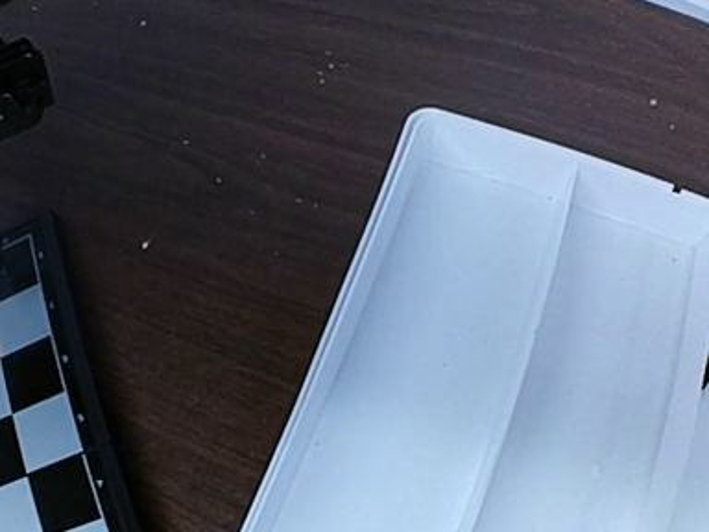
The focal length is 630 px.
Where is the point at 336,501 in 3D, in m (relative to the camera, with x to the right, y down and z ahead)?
(-0.007, 0.103, 0.262)

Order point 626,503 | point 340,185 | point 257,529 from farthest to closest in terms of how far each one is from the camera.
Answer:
point 340,185 → point 626,503 → point 257,529

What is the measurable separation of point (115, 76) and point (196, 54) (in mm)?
56

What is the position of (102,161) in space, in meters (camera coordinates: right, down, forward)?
(-0.149, -0.063, 0.350)

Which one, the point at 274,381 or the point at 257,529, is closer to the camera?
the point at 257,529

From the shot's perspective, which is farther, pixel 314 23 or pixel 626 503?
pixel 314 23

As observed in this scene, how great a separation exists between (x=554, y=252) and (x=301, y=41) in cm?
20.5

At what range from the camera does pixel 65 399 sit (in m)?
0.27

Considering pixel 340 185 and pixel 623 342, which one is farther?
pixel 340 185

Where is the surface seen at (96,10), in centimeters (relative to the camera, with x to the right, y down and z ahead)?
(-18.7, -19.2, 41.1)

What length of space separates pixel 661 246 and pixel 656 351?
0.189ft

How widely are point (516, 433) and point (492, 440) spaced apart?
12 millimetres

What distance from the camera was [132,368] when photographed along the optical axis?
29.5 centimetres

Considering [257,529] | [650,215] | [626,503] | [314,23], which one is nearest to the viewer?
[257,529]

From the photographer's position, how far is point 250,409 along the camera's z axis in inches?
11.18

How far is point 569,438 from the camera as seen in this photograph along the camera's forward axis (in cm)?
26.8

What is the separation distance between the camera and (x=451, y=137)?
0.31 meters

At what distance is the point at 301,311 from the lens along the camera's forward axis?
0.996 ft

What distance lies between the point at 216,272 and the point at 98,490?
124 mm

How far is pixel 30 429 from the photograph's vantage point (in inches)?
10.49

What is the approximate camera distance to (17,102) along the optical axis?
18.9cm

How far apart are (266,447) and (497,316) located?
12.4 cm

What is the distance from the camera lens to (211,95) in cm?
36.6
